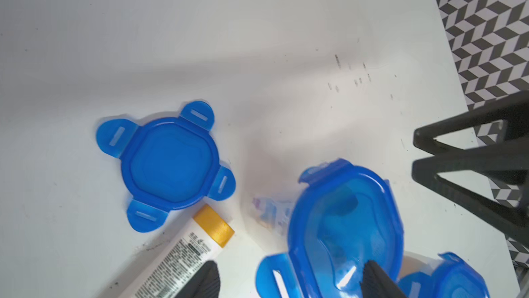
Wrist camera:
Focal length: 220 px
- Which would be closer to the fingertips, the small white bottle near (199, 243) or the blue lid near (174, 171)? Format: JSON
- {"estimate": "small white bottle"}
